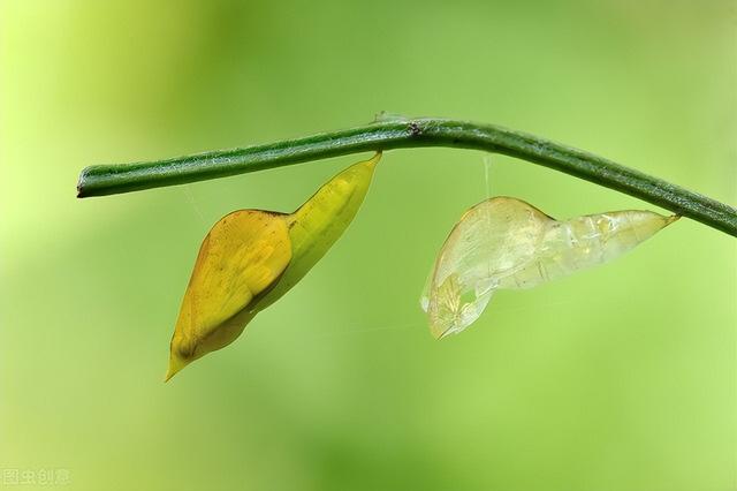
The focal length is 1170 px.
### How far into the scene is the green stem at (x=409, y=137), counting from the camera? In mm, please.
84 mm

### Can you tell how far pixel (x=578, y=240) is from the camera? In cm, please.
9.6 cm

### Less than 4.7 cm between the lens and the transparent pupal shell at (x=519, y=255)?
nope

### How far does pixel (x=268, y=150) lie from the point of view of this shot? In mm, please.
81 mm

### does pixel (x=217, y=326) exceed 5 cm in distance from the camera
yep

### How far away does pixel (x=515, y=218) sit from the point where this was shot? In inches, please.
3.8 in

